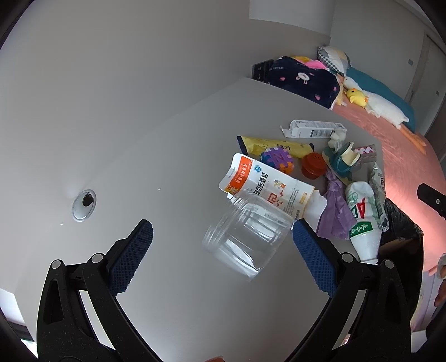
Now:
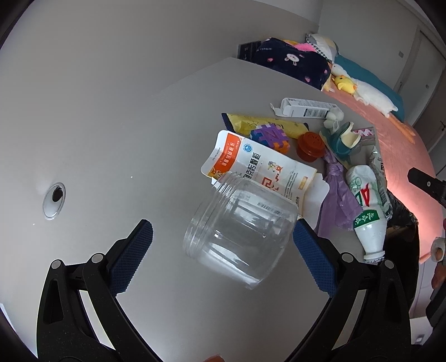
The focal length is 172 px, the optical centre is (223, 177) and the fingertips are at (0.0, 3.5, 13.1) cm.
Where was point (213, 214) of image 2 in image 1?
[228, 221]
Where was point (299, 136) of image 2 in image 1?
[303, 156]
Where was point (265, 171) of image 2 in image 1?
[272, 187]
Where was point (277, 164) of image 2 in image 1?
[281, 182]
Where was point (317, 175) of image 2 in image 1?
[315, 191]
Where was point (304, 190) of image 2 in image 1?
[304, 204]
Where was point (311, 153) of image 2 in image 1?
[313, 171]
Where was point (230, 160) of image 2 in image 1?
[243, 178]
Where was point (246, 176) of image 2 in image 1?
[256, 192]
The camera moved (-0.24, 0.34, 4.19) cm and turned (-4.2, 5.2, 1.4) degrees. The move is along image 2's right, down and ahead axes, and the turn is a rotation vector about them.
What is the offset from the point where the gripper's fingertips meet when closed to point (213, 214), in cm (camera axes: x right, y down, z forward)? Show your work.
In image 1: (228, 221)
Lens distortion: small
Corrected for the turn = (228, 221) rotated by (4.2, -5.2, -1.4) degrees = (213, 208)
Disparity in y = 208 − 214 = -6 px, too small to triangulate
Depth ≈ 12.1 cm
Right of the camera = (x − centre x) × depth ÷ focal length = (213 − 223) × 12.1 ÷ 172 = -0.7 cm
Down from the camera = (y − centre y) × depth ÷ focal length = (214 − 177) × 12.1 ÷ 172 = 2.6 cm
Offset = (right, down, depth) − fingertips = (-0.7, 2.6, 12.1) − (0.0, 3.5, 13.1) = (-0.7, -0.9, -1.0) cm
Between the fingers? yes
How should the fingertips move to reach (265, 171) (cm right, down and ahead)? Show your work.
In image 1: (272, 187)
Lens distortion: small
Corrected for the turn = (272, 187) rotated by (4.2, -5.2, -1.4) degrees = (256, 173)
Disparity in x = 256 − 265 = -9 px, too small to triangulate
Depth ≈ 19.2 cm
Right of the camera = (x − centre x) × depth ÷ focal length = (265 − 223) × 19.2 ÷ 172 = 4.7 cm
Down from the camera = (y − centre y) × depth ÷ focal length = (171 − 177) × 19.2 ÷ 172 = -0.7 cm
Offset = (right, down, depth) − fingertips = (4.7, -0.7, 19.2) − (0.0, 3.5, 13.1) = (4.7, -4.2, 6.1) cm
Between the fingers? no
